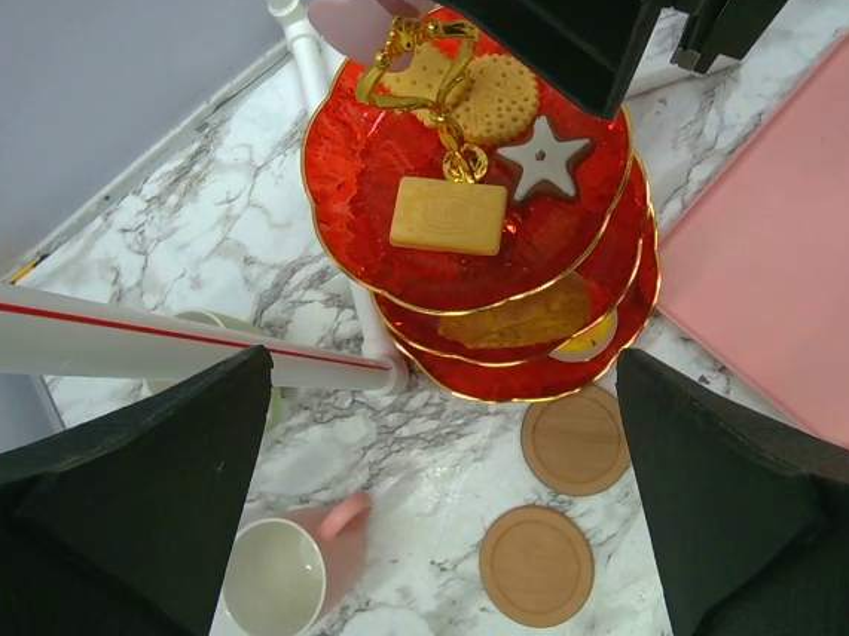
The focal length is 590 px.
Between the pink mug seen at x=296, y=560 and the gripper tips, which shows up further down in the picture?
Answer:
the pink mug seen at x=296, y=560
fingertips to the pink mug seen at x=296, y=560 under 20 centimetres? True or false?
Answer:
false
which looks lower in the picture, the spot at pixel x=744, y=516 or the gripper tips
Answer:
the spot at pixel x=744, y=516
